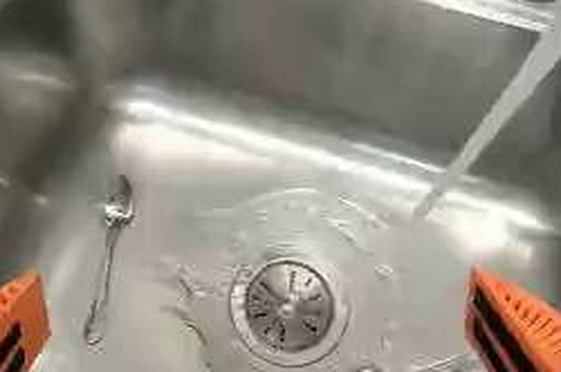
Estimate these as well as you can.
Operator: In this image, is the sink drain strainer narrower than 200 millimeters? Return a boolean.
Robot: true
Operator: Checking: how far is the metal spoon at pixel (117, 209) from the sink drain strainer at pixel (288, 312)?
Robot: 193 millimeters
